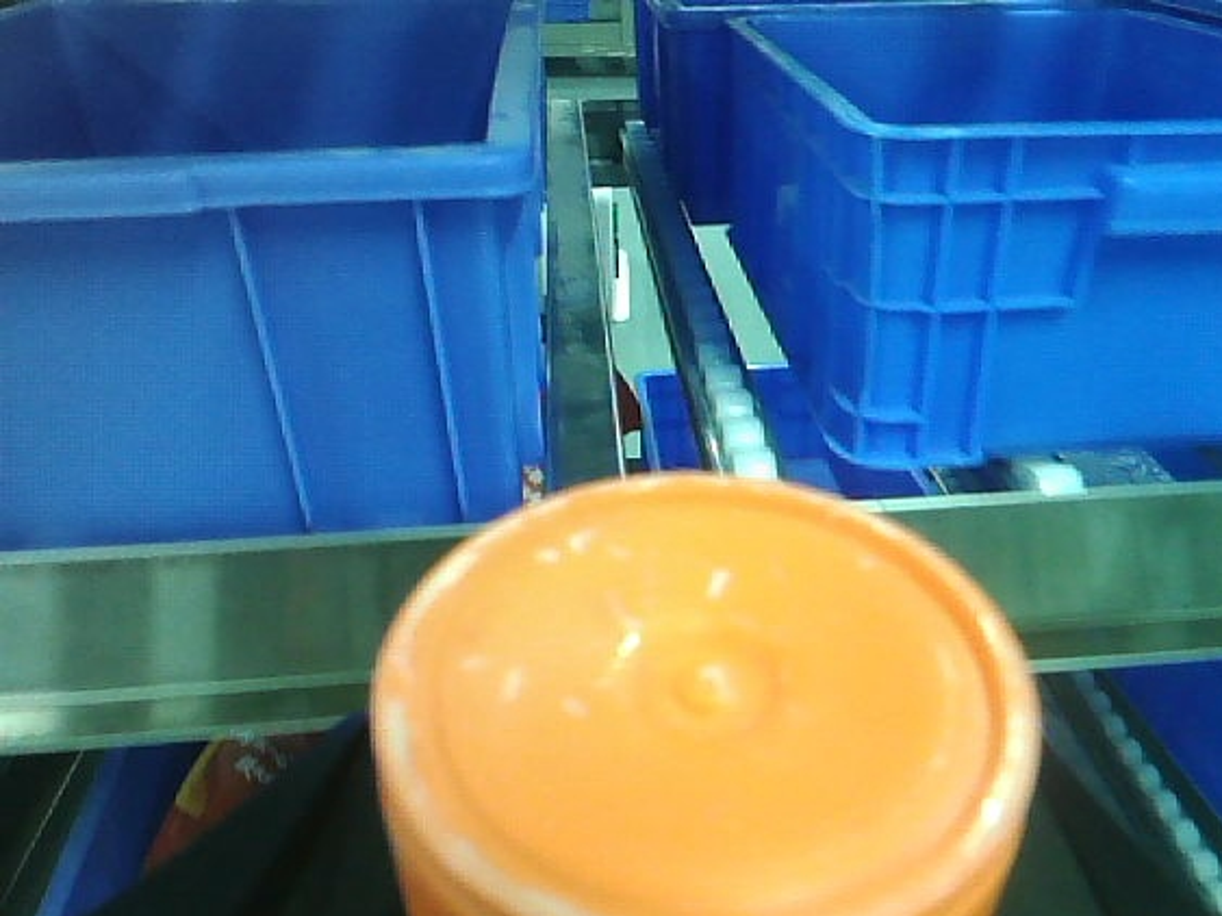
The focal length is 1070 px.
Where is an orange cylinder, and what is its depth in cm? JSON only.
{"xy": [706, 736], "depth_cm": 7.9}
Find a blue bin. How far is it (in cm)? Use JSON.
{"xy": [272, 200], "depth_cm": 37.0}
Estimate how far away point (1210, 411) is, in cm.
51.9
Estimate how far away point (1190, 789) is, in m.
0.99
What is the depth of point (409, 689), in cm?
8.3
